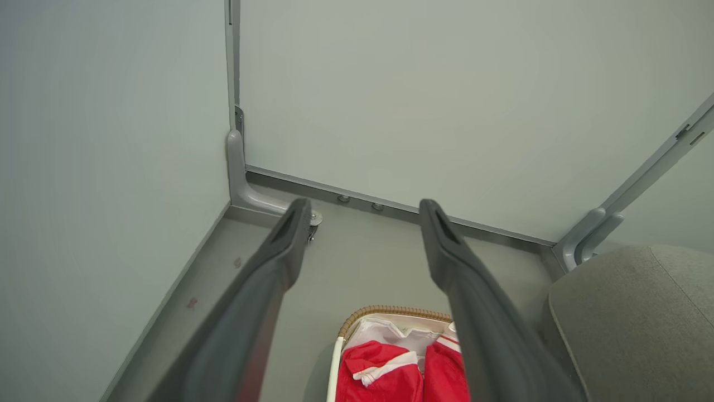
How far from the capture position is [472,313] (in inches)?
2.62

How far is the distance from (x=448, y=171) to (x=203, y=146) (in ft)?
1.73

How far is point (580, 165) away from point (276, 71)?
2.365ft

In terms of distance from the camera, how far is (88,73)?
0.20 m

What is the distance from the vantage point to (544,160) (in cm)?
63.2

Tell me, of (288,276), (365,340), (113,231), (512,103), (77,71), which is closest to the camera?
(288,276)

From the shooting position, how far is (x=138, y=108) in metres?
0.27

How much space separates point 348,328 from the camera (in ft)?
1.31

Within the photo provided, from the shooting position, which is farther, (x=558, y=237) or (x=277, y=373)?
(x=558, y=237)

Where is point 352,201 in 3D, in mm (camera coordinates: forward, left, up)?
(825, 17, -31)

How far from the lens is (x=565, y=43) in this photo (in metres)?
0.48

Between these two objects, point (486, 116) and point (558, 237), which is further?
point (558, 237)

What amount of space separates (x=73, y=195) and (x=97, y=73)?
0.343 ft

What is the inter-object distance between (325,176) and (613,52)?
638 millimetres

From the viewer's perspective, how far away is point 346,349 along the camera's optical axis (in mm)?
413

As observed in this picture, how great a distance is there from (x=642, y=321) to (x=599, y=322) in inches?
2.70

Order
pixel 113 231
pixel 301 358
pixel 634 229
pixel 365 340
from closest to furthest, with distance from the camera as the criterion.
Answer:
1. pixel 113 231
2. pixel 365 340
3. pixel 301 358
4. pixel 634 229

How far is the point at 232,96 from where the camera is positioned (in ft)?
1.56

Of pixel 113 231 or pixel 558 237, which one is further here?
pixel 558 237

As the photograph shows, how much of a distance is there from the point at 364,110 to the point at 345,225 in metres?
0.31

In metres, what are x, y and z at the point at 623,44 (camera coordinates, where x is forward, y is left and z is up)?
(0.468, -0.483, 0.267)

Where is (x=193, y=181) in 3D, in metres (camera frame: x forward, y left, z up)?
(0.422, 0.258, 0.015)

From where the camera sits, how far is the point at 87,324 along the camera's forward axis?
267mm
